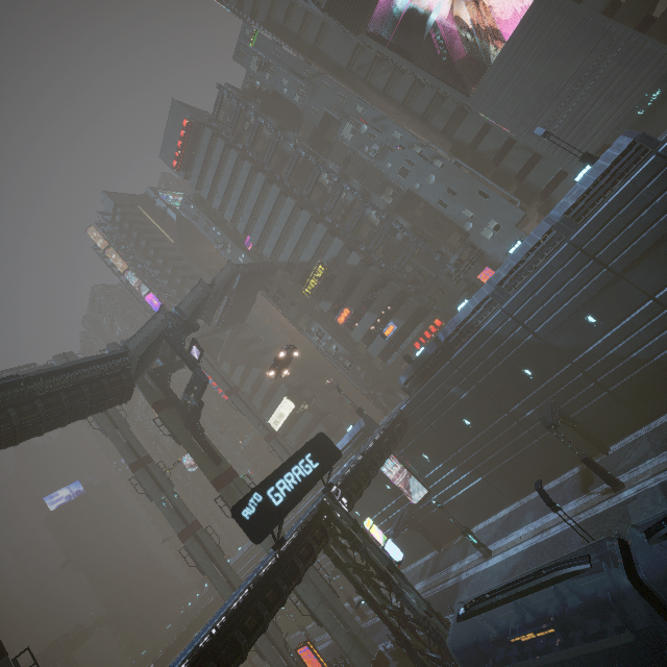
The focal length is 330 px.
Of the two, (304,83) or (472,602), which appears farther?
(304,83)

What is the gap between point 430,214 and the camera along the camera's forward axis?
139 feet

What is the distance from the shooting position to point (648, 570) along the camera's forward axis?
979 centimetres

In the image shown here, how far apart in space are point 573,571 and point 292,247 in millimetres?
42058

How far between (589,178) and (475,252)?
15.3 metres

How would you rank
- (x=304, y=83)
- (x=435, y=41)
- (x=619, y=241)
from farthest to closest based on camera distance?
(x=435, y=41) → (x=304, y=83) → (x=619, y=241)

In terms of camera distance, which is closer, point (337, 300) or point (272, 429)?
point (337, 300)

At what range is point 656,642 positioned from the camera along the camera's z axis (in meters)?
11.2

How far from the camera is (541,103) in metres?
29.8

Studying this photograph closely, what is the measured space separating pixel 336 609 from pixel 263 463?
2078 inches

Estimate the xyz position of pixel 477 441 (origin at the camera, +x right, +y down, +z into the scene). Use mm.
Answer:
(12342, 9223, 28516)

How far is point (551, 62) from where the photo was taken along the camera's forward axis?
94.7 feet

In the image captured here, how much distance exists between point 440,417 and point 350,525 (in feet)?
42.7

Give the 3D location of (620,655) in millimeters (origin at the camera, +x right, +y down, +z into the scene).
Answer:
(10129, 11343, 11766)

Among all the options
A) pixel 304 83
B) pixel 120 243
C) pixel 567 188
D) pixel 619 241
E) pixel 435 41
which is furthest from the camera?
pixel 120 243

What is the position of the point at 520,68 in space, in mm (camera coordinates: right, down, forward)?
(16846, -23884, 30031)

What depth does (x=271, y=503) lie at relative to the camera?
1642 cm

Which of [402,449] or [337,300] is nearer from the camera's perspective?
[402,449]

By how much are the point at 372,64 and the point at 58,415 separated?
47085 mm

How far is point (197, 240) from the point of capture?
2771 inches

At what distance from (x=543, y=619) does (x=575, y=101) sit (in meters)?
37.0

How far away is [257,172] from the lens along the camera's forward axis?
154ft

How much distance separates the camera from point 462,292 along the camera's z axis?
36656 millimetres
